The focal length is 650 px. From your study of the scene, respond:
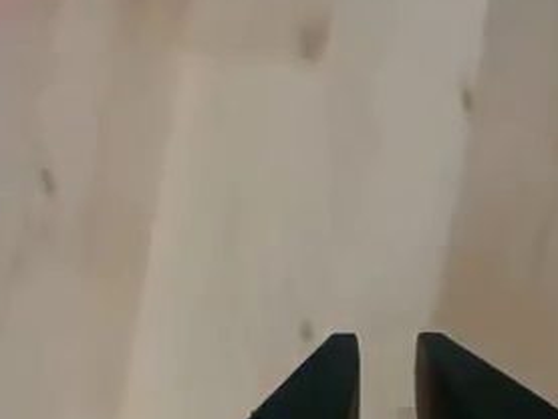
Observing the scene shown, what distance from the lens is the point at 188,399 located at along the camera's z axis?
0.207m

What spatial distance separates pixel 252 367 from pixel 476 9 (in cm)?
12.9

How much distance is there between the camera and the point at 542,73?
19.0 cm

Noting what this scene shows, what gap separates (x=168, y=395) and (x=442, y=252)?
0.321 feet

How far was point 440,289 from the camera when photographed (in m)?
0.191

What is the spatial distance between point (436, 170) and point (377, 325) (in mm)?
50

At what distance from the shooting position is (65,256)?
0.223 m

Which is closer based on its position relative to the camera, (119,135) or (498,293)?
(498,293)

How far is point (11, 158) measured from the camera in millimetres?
231

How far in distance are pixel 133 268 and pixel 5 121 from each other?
0.070 m

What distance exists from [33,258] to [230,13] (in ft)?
0.343

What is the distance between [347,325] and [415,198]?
4.4 cm

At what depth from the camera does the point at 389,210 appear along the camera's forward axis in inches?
7.75

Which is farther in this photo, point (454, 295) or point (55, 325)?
point (55, 325)

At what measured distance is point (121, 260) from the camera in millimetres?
217

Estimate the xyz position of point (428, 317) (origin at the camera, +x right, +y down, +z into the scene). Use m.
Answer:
(0.045, 0.032, 0.191)

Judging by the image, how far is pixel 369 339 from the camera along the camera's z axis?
0.194 m

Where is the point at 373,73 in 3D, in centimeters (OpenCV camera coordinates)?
(2.9, -4.1, 20.3)

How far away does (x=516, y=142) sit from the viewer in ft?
0.622

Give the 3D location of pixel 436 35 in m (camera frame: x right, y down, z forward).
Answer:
(0.048, -0.053, 0.199)

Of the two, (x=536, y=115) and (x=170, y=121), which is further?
(x=170, y=121)
